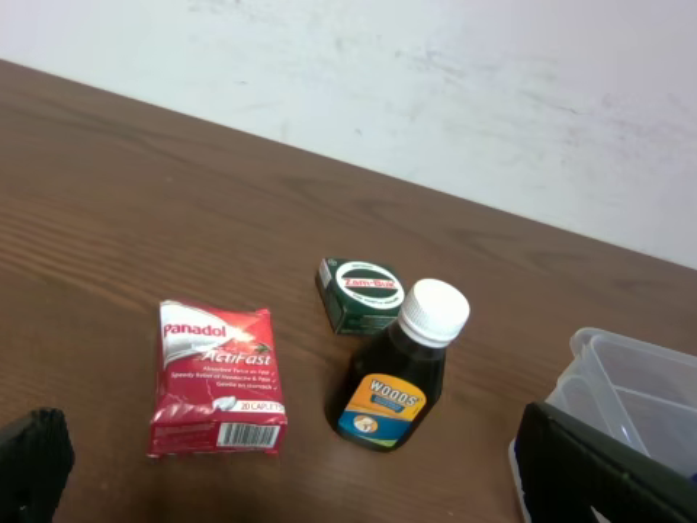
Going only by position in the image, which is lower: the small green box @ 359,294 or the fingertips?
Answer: the fingertips
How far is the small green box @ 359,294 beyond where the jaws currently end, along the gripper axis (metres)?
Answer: 0.24
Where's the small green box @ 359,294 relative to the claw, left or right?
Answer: right
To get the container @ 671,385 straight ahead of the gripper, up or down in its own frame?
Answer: down
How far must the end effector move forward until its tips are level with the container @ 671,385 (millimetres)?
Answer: 133
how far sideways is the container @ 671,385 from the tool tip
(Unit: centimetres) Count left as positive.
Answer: -22
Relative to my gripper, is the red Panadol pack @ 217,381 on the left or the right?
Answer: left
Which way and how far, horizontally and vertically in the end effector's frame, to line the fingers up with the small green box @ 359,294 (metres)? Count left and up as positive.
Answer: -0.06, -0.11
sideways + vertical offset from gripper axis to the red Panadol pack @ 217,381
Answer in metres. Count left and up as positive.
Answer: 0.03, -0.09
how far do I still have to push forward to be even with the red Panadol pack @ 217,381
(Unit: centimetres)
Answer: 13
